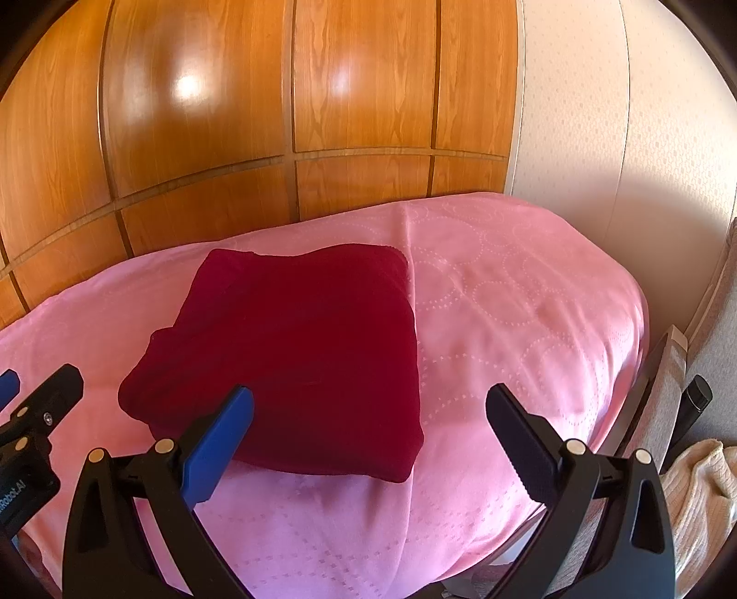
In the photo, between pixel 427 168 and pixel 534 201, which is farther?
pixel 534 201

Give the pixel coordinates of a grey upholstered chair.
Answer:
[663, 400]

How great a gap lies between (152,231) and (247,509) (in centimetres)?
55.6

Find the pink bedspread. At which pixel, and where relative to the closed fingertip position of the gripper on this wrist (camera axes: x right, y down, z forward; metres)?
(506, 322), offset (0.170, -0.021, 0.196)

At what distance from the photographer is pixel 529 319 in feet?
1.089

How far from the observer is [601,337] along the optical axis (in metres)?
0.312

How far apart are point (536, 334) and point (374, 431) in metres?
0.258

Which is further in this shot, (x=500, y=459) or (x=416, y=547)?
(x=500, y=459)

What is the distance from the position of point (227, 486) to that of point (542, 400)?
295mm

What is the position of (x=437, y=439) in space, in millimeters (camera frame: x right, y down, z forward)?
(56, 104, 210)

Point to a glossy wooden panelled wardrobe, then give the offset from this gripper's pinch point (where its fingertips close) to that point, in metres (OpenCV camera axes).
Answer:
(253,115), offset (-0.224, -0.414, 0.298)

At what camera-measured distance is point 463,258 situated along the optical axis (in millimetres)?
444

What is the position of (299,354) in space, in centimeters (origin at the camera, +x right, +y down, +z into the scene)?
(-4.7, 3.0, 19.2)

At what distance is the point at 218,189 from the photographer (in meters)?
0.481

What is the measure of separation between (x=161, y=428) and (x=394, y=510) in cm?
16.9

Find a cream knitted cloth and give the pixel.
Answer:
(700, 502)

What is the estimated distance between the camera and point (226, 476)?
17.1cm

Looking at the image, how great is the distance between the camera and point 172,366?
173 mm

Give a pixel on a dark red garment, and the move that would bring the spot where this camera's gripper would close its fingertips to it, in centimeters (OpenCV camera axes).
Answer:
(304,354), offset (-4.5, -0.6, 6.3)

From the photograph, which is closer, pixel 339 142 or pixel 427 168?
pixel 339 142

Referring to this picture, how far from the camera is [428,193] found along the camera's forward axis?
735mm

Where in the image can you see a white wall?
(621, 115)

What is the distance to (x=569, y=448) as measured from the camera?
0.199 feet
